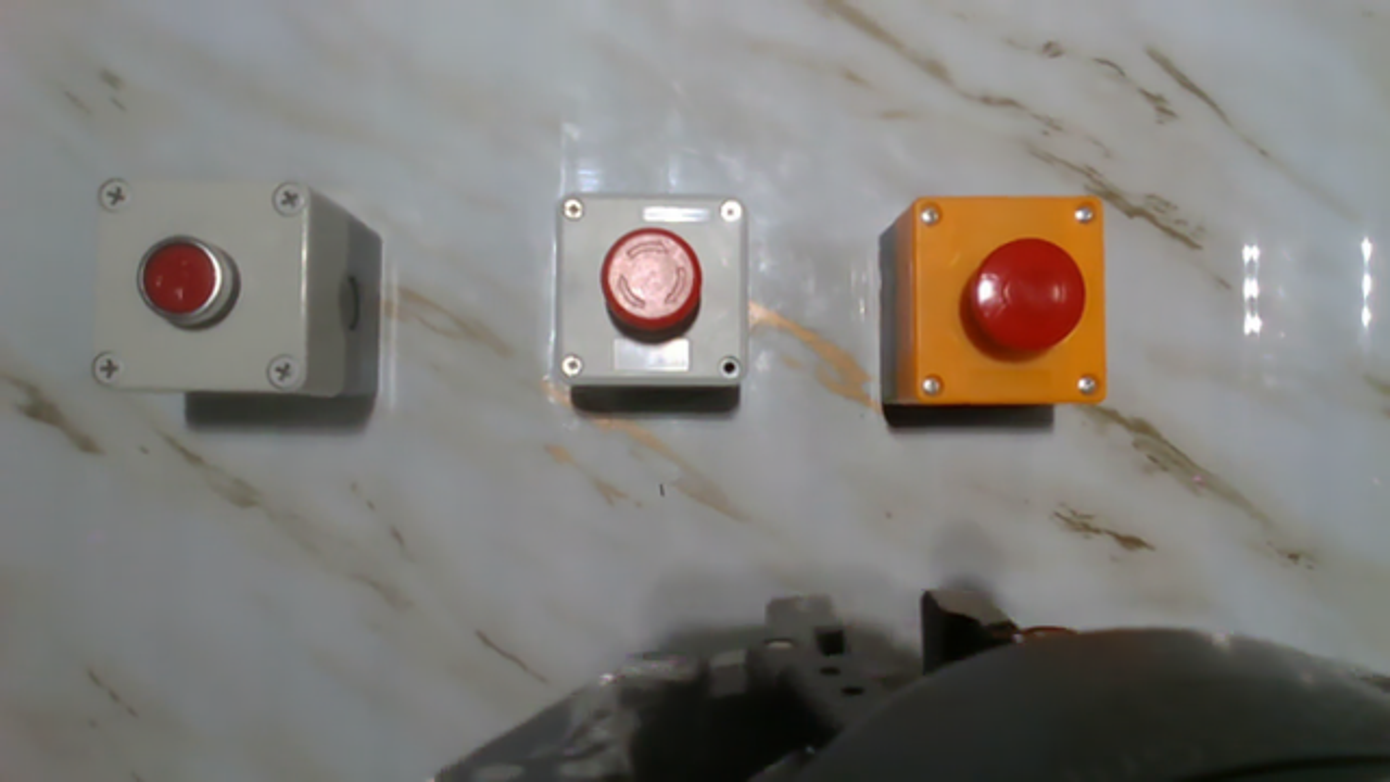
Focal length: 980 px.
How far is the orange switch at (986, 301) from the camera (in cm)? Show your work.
Physical span: about 8.5 cm
Endpoints: (882, 301), (1104, 301)
Apparent span = 1104 - 882 = 222 px
Distance = focal length * physical span / apparent span = 980 * 8.5 / 222 = 37.5 cm
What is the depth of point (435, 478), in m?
0.422
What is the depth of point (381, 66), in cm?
42.8
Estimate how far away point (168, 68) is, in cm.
42.5
